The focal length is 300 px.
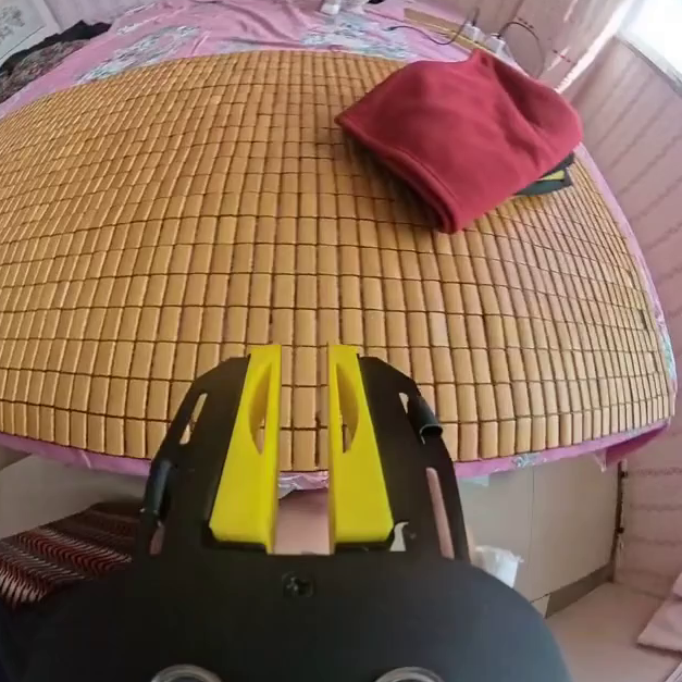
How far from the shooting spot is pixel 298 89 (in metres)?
0.430

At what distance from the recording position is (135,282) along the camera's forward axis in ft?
0.920

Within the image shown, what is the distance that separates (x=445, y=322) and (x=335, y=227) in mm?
160

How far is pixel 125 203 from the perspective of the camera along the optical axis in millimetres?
312

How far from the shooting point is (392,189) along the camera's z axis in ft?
1.202

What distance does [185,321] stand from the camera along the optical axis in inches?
10.87

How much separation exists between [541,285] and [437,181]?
18.9 centimetres

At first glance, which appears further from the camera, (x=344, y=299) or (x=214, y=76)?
(x=214, y=76)

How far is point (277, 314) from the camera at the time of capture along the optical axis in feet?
0.961

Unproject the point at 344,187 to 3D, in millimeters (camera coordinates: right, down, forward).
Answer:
(8, -191, 357)

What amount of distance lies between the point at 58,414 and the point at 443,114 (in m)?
0.575

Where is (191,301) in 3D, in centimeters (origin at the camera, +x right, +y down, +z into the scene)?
(-15.0, -4.0, 28.3)

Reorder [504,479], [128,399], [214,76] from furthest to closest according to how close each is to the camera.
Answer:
[504,479]
[214,76]
[128,399]

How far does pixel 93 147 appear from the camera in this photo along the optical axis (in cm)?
34.3

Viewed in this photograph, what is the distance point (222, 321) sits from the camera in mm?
283

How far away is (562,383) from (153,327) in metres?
0.461

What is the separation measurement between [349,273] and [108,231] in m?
0.304

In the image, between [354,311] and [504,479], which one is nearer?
[354,311]

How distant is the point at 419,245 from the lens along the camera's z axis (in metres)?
0.343

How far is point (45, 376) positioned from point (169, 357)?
0.529 ft

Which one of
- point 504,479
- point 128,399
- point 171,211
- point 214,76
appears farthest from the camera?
point 504,479

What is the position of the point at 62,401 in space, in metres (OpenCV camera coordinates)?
(-0.284, 0.063, 0.226)

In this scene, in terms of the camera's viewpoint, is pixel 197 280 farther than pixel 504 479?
No
